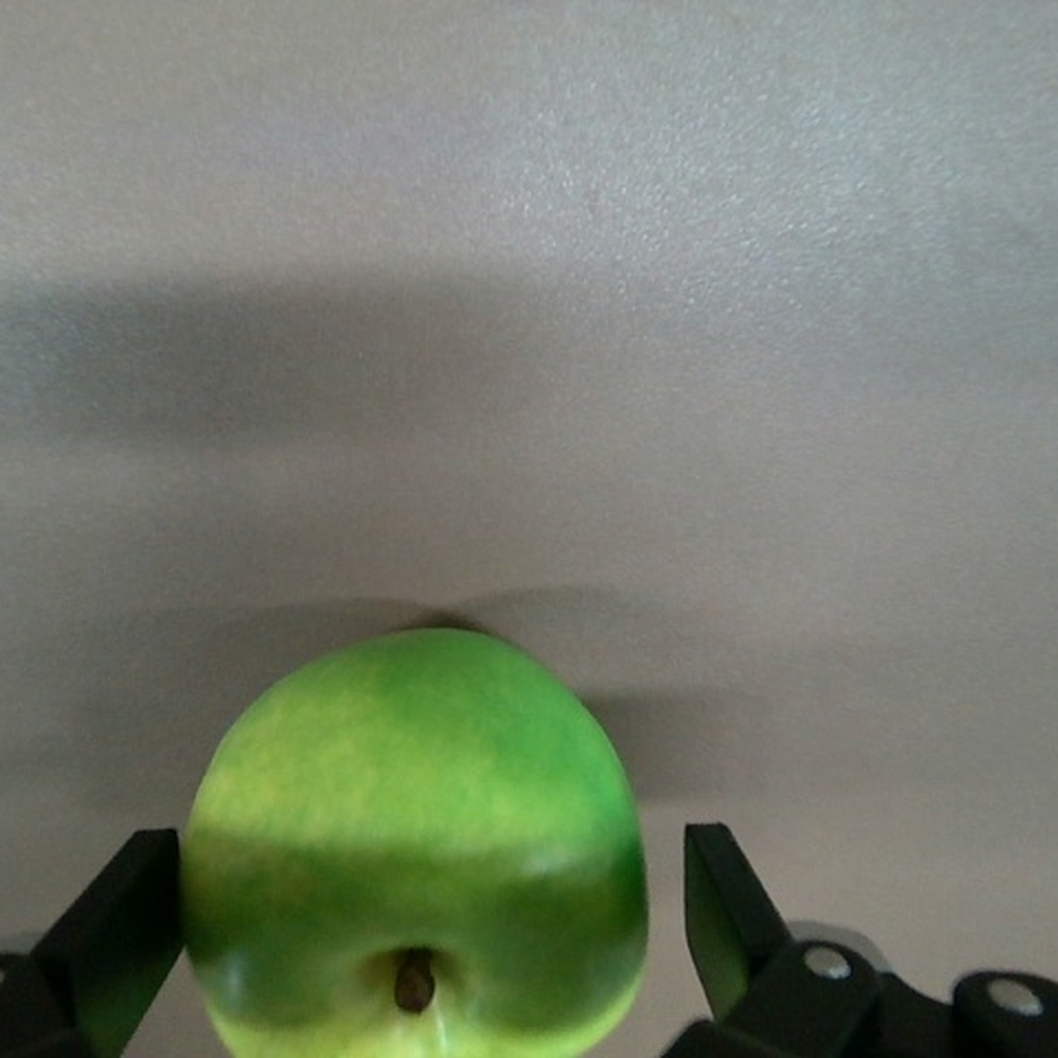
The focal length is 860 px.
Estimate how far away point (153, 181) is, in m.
0.157
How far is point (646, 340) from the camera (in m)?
0.165
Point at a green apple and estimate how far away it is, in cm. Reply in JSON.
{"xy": [413, 871], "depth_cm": 12.2}
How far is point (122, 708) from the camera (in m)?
0.189
